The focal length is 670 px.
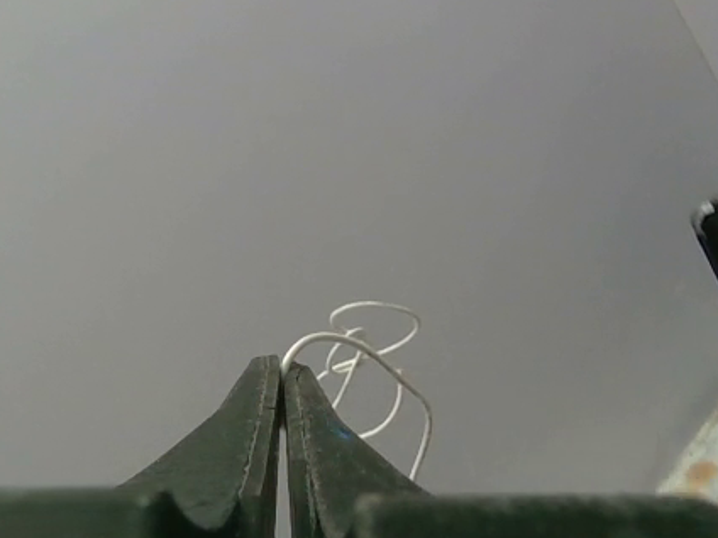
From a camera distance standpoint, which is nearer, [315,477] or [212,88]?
[315,477]

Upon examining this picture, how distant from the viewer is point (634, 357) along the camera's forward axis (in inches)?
25.53

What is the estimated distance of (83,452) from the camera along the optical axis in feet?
1.46

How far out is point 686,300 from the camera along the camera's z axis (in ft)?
2.22

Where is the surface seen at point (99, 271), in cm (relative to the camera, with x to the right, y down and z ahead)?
(-18.5, 0.2, 45.7)

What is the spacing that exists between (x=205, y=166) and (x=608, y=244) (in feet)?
1.24

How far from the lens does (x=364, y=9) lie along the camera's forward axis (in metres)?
0.55

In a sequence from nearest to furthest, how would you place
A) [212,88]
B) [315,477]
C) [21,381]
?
[315,477], [21,381], [212,88]

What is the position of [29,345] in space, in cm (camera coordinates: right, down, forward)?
(-22.8, 5.3, 43.6)

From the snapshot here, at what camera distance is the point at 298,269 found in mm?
516

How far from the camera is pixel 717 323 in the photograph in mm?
693

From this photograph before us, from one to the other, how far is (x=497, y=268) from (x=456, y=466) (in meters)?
0.17

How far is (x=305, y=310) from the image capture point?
0.52 meters

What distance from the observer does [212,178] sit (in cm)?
49.3

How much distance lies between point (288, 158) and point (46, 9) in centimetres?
20.3

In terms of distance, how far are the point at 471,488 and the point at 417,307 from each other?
0.16 metres

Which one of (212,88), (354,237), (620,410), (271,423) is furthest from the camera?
(620,410)

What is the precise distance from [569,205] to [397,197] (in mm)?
173

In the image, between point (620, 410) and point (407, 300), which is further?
point (620, 410)

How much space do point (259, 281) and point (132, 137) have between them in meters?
0.14

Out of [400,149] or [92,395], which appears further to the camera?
[400,149]

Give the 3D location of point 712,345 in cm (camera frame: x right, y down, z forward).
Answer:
(34.8, 7.7, 69.0)

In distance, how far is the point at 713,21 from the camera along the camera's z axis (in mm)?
658
